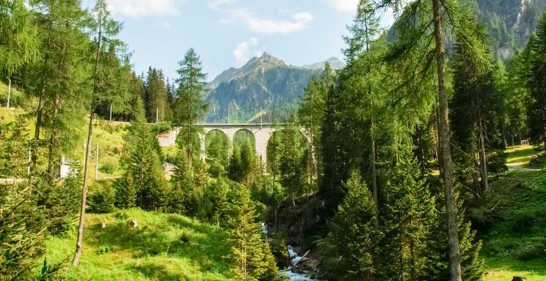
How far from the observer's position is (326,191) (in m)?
31.5

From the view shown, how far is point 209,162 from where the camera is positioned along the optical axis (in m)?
58.4

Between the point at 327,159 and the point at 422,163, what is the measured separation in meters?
9.18

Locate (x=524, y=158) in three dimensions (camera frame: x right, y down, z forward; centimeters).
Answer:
(3067, 224, 3691)

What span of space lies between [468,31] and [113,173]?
43.9 meters

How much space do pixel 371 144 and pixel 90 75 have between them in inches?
737

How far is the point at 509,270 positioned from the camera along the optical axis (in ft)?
52.8

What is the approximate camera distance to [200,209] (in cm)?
2956

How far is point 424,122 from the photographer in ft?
84.6

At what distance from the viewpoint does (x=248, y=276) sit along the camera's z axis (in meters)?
17.1

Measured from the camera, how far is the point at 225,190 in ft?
98.7

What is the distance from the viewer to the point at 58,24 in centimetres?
2031

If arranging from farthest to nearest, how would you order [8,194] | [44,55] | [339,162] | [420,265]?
1. [339,162]
2. [44,55]
3. [420,265]
4. [8,194]

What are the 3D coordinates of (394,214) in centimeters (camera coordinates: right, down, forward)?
(598, 364, 1496)

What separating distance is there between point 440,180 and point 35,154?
915 inches

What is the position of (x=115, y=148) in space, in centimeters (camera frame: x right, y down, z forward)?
(-2540, 132, 4900)

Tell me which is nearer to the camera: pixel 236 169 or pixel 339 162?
pixel 339 162

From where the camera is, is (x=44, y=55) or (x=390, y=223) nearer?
(x=390, y=223)

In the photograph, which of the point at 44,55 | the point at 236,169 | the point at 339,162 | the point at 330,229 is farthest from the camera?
the point at 236,169

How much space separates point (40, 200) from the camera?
65.3ft

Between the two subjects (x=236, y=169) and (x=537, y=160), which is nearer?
(x=537, y=160)

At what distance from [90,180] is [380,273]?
33.7 meters

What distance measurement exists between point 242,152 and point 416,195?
141ft
